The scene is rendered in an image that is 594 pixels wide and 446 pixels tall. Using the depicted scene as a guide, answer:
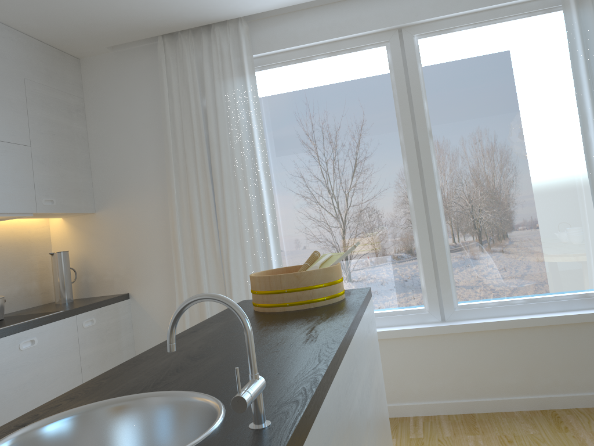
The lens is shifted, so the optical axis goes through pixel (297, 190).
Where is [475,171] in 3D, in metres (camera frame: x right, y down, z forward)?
(1.14, -0.12, 3.27)

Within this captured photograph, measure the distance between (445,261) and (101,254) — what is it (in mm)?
2402

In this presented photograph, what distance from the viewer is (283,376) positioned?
3.49 ft

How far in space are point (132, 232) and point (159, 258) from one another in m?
0.28

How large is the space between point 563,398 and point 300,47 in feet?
8.93

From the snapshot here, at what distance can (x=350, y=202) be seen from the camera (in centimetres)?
343

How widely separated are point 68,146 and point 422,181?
2.41 meters

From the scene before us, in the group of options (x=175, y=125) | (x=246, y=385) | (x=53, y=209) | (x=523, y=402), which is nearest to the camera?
(x=246, y=385)

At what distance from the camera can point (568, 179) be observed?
3.15 m

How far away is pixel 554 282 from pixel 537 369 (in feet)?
1.74

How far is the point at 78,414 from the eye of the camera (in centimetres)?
101

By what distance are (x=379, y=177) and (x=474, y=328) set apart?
1.10m

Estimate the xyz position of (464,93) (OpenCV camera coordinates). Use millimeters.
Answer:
(1081, -626, 3305)

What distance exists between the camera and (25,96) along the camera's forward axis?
320 centimetres

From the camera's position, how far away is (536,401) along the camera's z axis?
3043 mm

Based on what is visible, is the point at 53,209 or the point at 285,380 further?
the point at 53,209

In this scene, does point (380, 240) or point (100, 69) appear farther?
point (100, 69)

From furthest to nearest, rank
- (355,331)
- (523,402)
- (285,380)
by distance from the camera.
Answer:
(523,402), (355,331), (285,380)

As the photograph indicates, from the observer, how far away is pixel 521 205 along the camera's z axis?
320cm

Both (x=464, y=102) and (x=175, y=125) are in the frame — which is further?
(x=175, y=125)

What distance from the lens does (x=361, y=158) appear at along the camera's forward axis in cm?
343

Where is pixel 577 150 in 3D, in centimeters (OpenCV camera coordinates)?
(172, -25, 315)

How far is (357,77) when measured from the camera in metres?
3.46
